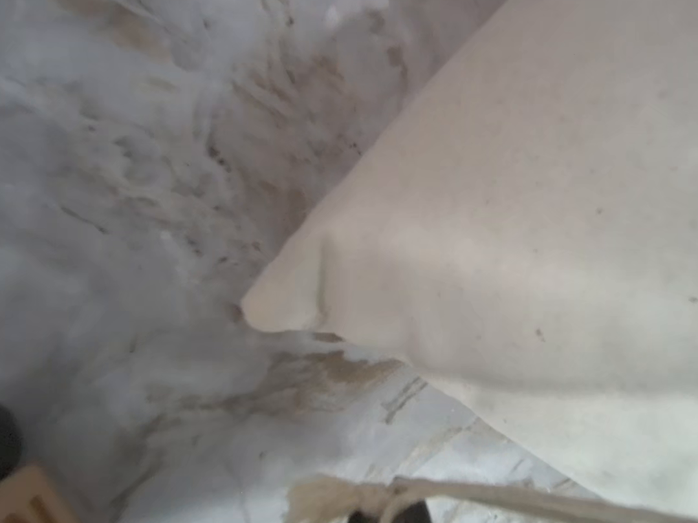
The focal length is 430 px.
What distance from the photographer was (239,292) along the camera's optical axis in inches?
5.04

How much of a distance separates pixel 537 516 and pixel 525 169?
0.113 metres

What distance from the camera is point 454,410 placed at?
136mm

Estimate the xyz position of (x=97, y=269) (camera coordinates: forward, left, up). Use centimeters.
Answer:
(12.3, 6.6, -0.2)

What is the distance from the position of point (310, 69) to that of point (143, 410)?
103 millimetres

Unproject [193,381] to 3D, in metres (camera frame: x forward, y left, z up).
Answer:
(0.124, 0.042, -0.031)

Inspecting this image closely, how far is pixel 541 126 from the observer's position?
3.00 inches

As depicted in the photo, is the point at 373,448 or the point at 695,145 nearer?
the point at 695,145

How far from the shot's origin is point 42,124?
12.4 cm

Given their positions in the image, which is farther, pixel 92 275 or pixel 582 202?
pixel 92 275

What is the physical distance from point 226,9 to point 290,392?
0.108m

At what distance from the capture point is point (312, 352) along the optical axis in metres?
0.130

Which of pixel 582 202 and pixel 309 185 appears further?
pixel 309 185

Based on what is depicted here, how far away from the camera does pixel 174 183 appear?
5.03 inches

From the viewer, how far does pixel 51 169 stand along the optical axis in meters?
0.123

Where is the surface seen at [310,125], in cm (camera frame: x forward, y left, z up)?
(13.6, 1.1, 3.9)

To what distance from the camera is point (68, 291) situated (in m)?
0.121

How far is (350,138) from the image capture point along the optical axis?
0.452ft

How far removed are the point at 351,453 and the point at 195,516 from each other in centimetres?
4.4

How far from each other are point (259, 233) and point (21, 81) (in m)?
0.071

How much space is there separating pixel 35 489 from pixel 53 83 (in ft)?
0.318
